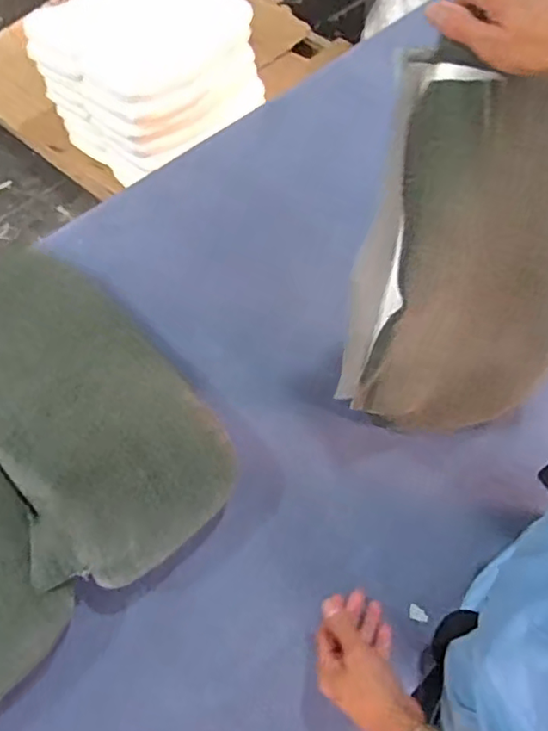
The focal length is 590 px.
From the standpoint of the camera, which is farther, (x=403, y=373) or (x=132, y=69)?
(x=132, y=69)

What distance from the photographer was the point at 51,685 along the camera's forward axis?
60.6cm

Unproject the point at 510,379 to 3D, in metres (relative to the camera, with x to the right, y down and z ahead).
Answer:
(0.277, 0.016, 0.675)

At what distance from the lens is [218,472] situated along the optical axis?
0.66 metres

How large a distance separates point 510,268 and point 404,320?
0.383 ft

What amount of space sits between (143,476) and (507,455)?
1.463 ft

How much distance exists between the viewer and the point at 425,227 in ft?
1.76

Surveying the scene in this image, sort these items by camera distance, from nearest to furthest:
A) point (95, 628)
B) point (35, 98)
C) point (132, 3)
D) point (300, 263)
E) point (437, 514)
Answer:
point (95, 628) → point (437, 514) → point (300, 263) → point (132, 3) → point (35, 98)

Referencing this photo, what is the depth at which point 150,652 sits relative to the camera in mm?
623

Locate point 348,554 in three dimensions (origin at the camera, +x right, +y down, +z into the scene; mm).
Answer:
(87, 217, 674)

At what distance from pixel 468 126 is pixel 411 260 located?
0.13 m

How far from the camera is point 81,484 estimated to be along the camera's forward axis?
62.6cm

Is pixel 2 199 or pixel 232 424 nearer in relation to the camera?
pixel 232 424

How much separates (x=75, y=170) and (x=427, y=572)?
169.2cm

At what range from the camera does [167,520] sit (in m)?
0.63

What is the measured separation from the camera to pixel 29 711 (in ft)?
1.96

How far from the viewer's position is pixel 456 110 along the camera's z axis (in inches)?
19.46

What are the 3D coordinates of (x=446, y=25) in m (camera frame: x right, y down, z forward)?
(0.142, -0.279, 0.473)

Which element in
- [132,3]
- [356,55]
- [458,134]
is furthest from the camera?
[132,3]

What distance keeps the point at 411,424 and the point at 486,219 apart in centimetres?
27.6

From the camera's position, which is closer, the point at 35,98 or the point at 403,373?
the point at 403,373

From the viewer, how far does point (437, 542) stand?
68.8 cm

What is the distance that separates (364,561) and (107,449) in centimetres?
31.3
